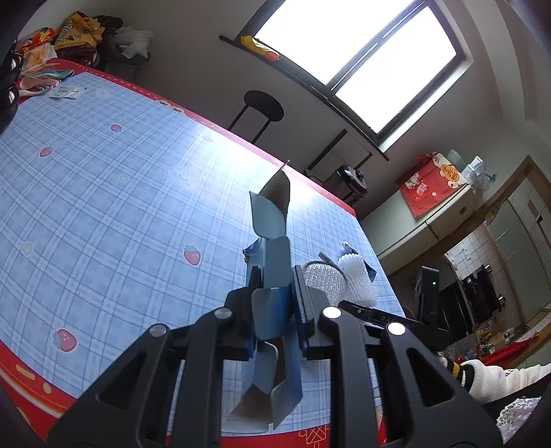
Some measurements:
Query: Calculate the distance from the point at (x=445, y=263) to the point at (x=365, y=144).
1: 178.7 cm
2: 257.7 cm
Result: 2
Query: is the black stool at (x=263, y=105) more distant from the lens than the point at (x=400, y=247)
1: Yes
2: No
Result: 2
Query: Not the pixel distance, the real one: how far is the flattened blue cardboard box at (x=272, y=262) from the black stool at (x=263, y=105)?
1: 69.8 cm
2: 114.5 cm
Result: 2
